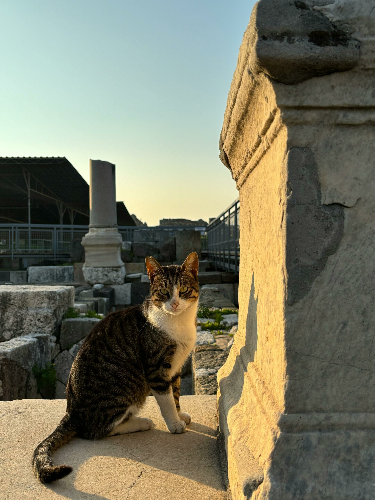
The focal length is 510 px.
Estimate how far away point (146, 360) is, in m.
1.030
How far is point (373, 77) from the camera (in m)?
0.701
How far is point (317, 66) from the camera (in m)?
0.692
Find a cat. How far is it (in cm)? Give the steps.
Pixel: (130, 366)
Edge pixels: (46, 482), (196, 256)
Apparent span = √((196 - 46)² + (482 - 256)²) = 271 px
True span ≈ 54.0 cm
Distance = focal length · true span / apparent span = 510 · 54.0 / 271 = 101.6 cm
